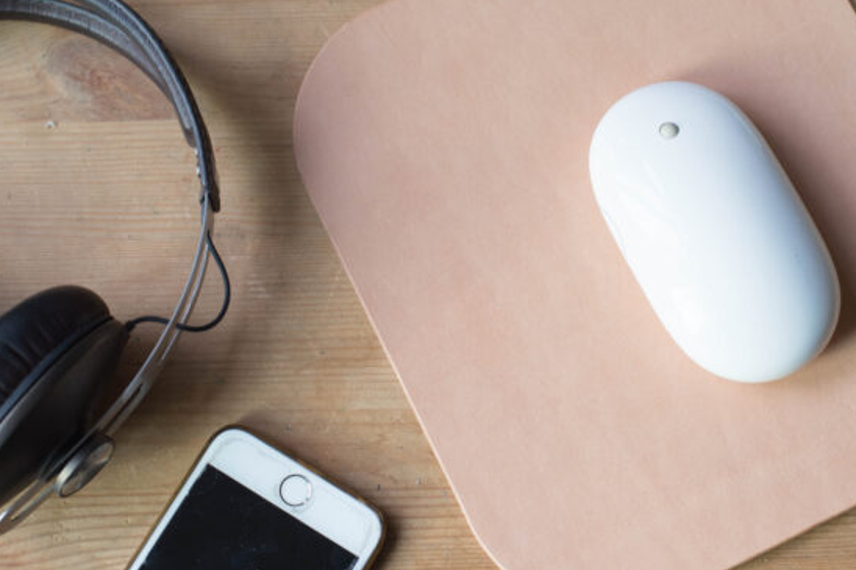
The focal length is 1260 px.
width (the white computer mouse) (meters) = 0.060
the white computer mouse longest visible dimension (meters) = 0.108
